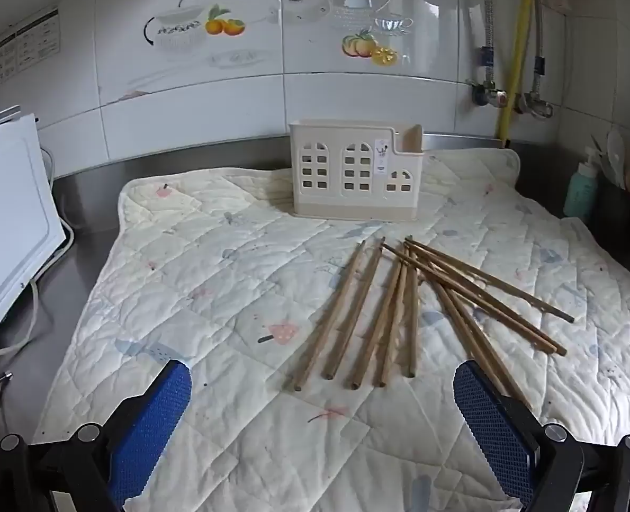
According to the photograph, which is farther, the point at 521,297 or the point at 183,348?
the point at 521,297

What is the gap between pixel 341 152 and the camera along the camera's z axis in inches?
17.37

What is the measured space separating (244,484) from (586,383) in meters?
0.292

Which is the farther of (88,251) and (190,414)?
(88,251)

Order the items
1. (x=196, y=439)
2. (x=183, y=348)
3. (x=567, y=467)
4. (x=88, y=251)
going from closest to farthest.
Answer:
1. (x=567, y=467)
2. (x=196, y=439)
3. (x=183, y=348)
4. (x=88, y=251)

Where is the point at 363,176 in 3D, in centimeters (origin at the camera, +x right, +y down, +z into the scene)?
(6.9, -11.5, 45.5)

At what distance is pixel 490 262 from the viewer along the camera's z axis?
1.230 feet

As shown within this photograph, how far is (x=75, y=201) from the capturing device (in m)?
0.502

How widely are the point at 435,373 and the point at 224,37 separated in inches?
21.66

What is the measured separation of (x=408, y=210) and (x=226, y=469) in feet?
1.374

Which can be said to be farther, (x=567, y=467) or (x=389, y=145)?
(x=389, y=145)

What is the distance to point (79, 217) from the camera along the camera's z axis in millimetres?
518

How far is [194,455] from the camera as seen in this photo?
0.181 meters

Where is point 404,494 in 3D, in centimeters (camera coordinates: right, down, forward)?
(5.5, 14.6, 15.6)

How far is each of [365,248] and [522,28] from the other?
1.797 ft

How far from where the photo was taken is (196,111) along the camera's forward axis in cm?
49.0

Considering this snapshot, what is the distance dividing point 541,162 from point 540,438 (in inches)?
30.65

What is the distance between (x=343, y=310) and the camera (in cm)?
31.0

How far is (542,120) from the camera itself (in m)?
0.531

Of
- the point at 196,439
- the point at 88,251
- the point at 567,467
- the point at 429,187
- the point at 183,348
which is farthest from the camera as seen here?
the point at 429,187

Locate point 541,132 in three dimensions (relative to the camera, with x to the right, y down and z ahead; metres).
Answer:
(0.532, -0.302, 0.596)

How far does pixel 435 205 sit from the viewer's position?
539mm

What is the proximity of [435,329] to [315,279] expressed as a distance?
0.457ft
